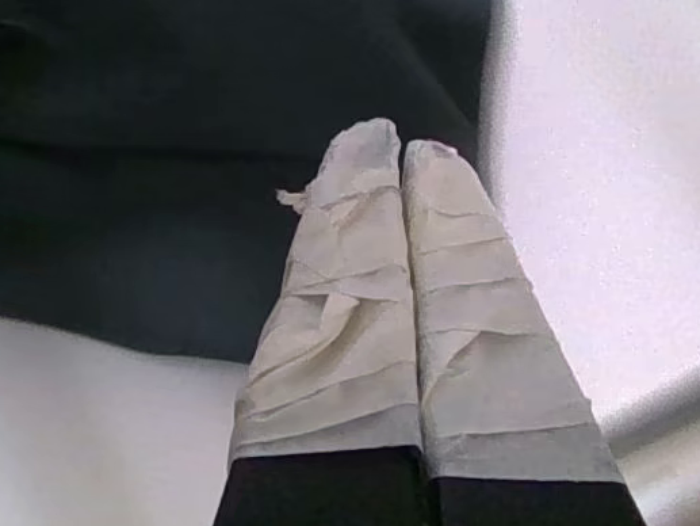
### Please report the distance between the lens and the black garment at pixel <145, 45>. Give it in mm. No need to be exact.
368 millimetres or so.

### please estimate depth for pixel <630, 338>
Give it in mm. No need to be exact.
Approximately 504 millimetres.

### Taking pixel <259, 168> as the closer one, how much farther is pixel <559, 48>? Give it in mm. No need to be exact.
It's 247 millimetres deeper.

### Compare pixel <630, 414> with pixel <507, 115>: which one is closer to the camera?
It looks like pixel <630, 414> is nearer.

